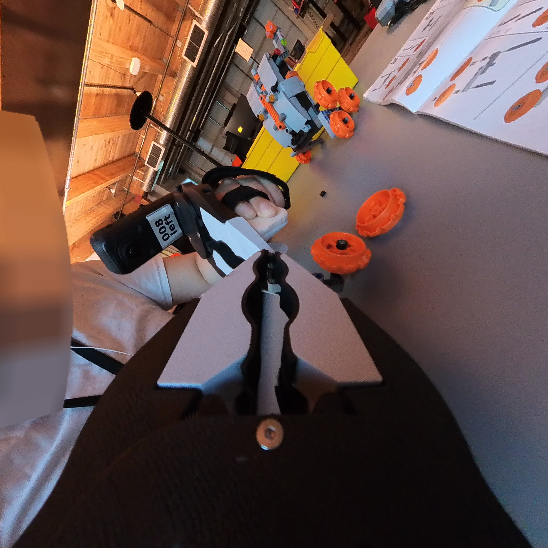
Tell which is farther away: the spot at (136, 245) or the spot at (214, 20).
The spot at (214, 20)
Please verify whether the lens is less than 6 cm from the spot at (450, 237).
No
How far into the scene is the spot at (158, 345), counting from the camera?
7.5 cm
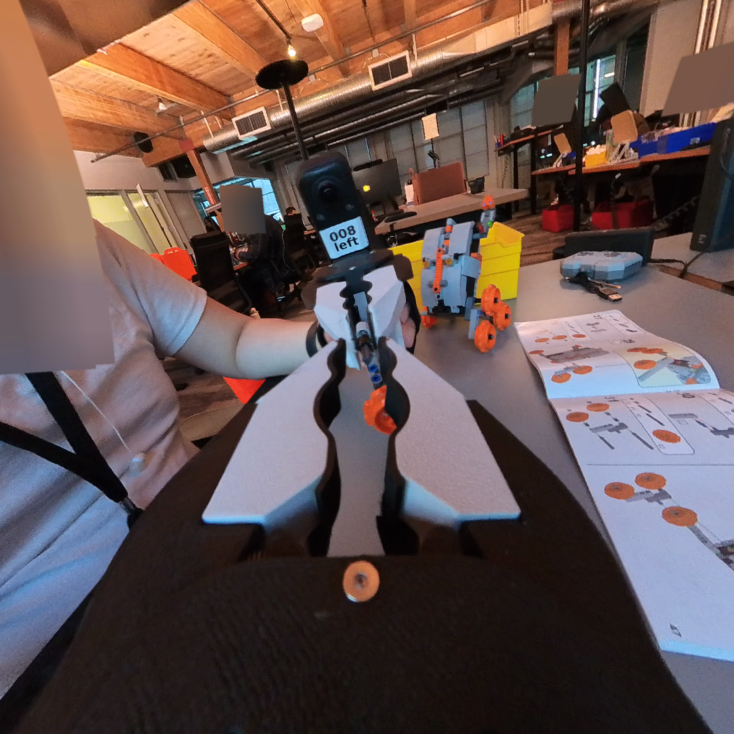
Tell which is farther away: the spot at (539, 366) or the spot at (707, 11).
The spot at (707, 11)
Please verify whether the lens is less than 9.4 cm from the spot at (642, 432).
No
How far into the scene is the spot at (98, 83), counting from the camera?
435.5 cm
